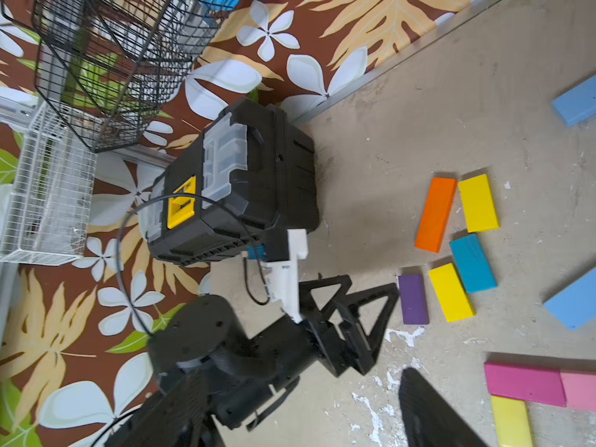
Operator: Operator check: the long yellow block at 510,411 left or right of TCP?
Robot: Right, judging by the image.
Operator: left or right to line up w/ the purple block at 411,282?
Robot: The answer is right.
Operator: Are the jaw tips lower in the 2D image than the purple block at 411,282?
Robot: Yes.
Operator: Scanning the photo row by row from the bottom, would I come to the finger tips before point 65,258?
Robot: Yes.
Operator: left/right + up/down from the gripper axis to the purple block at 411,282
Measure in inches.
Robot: The alignment correction needed for the purple block at 411,282 in gripper coordinates is 5.8 in to the right and 4.8 in down.
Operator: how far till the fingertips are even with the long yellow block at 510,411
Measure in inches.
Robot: Roughly 4.1 in ahead of the tips.
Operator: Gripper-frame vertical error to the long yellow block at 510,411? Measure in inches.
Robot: The TCP, moving up or down in the end effector's frame to center on the long yellow block at 510,411, needs to go 7.1 in down.
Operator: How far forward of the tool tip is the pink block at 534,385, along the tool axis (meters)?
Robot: Close to 0.107 m.
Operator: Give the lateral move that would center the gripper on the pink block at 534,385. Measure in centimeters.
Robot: Roughly 22.8 cm to the right for the pink block at 534,385.
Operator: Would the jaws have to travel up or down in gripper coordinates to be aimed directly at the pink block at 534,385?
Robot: For pointing at the pink block at 534,385, the required vertical shift in the gripper's own frame is down.
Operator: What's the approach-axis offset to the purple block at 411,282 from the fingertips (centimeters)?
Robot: 22.5 cm more.
